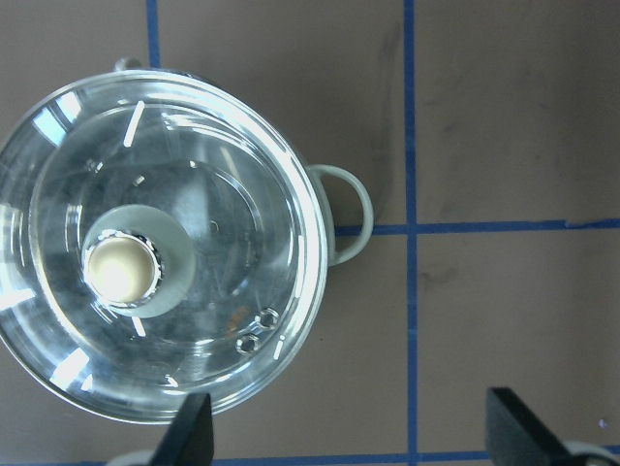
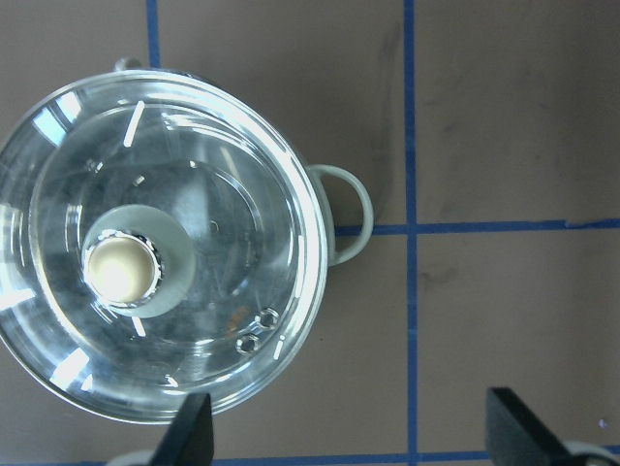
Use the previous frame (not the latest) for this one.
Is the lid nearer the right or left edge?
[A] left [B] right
A
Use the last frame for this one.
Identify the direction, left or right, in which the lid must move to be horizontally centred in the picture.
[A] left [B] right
B
